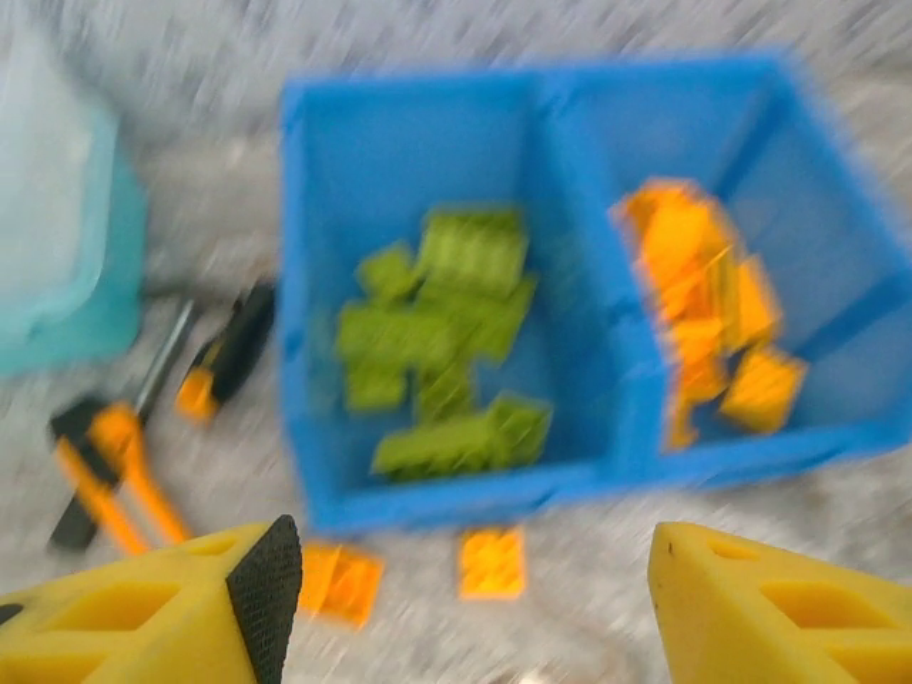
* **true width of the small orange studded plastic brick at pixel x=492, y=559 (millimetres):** 33
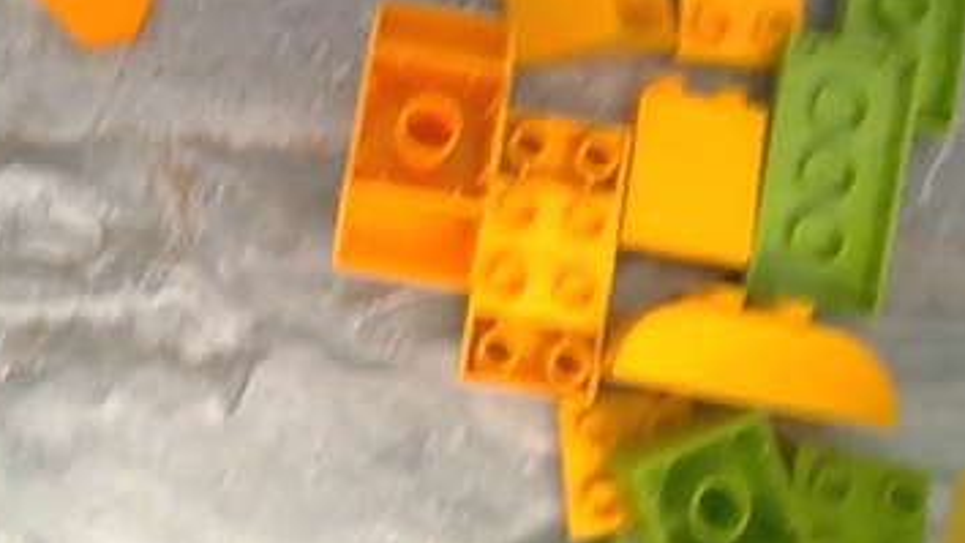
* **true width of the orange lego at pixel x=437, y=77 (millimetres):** 31
